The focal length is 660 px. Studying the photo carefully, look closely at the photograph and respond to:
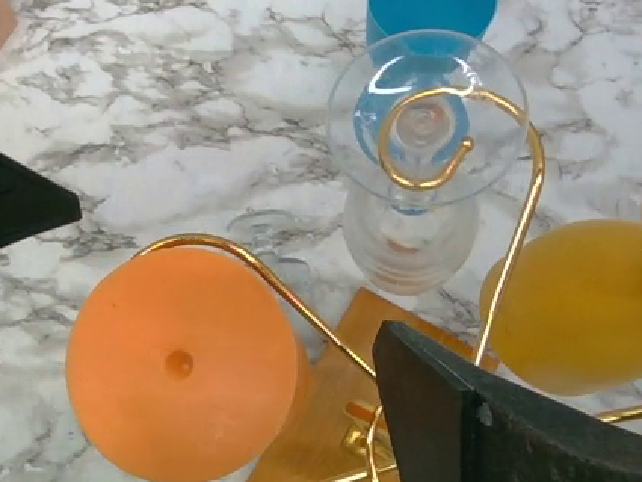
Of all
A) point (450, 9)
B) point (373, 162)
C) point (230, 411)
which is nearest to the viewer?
point (230, 411)

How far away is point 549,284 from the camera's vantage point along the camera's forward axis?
313 mm

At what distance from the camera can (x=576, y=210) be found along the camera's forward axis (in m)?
0.588

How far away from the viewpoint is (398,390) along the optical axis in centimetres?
13.6

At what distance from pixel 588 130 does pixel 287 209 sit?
0.266 m

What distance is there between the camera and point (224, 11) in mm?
640

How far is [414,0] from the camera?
475mm

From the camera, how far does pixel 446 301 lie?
56.2cm

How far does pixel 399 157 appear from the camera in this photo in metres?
0.242

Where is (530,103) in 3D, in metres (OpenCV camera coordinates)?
(0.180, -0.120, 0.614)

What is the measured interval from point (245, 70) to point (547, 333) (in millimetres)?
405

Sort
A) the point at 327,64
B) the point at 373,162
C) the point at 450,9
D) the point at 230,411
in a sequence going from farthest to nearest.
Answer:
the point at 327,64, the point at 450,9, the point at 373,162, the point at 230,411

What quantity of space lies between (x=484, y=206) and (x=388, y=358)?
463 mm

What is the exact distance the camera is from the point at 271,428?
20.0 centimetres

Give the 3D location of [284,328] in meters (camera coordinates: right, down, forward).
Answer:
(-0.012, 0.027, 0.206)

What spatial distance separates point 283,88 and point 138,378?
45.4 centimetres

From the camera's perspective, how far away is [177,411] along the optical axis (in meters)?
0.200

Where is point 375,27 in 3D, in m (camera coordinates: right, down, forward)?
(0.035, -0.144, 0.458)

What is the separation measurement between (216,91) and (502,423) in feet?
1.843

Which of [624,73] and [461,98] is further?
[624,73]

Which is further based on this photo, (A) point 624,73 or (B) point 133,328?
(A) point 624,73

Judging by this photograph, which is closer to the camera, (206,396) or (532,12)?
(206,396)

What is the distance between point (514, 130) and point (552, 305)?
0.099 metres
